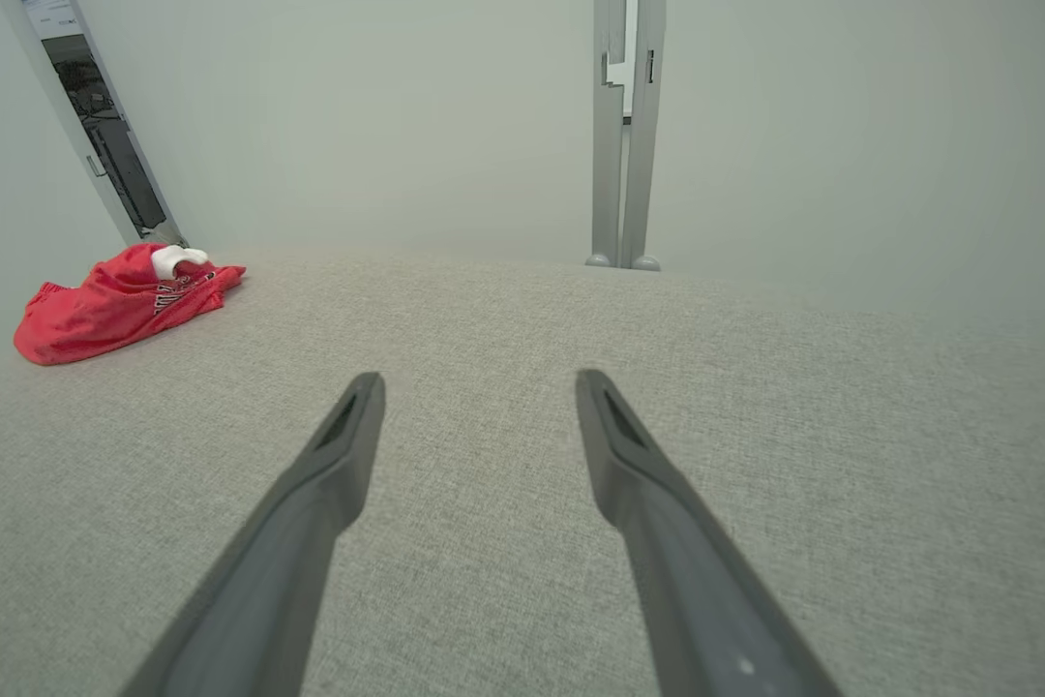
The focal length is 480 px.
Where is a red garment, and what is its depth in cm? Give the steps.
Pixel: (95, 318)
Opposite edges: (111, 260), (142, 338)
Size in the image = sqrt((142 - 111)**2 + (338 - 260)**2) = 84 px
Real size ~ 6.6 cm
Depth = focal length * real size / size in the image = 480 * 6.6 / 84 = 37.7 cm
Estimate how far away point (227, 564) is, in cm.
6.4
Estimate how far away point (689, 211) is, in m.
0.641
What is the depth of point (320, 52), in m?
0.742
